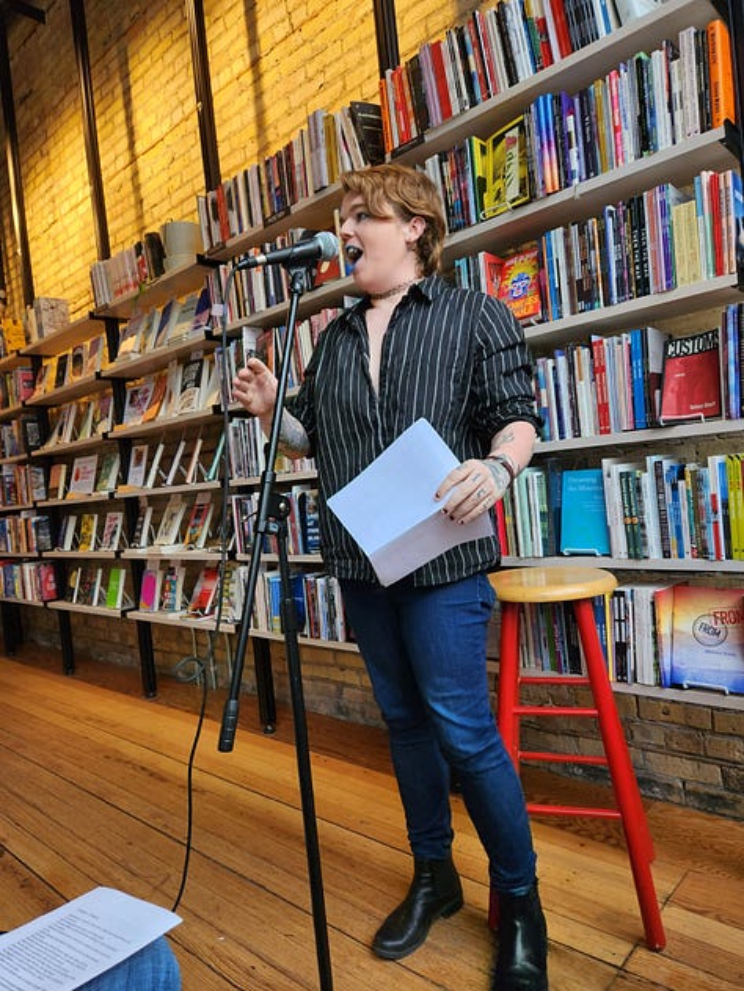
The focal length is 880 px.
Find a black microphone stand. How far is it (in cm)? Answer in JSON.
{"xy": [288, 620], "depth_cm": 147.4}
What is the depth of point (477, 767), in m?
1.658
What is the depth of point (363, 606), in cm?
180.3
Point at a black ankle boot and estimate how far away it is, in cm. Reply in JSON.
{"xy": [521, 944], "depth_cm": 166.4}
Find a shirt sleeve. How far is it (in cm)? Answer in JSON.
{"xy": [501, 372], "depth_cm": 169.0}
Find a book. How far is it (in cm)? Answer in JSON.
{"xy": [721, 74], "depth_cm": 198.2}
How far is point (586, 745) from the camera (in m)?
2.592
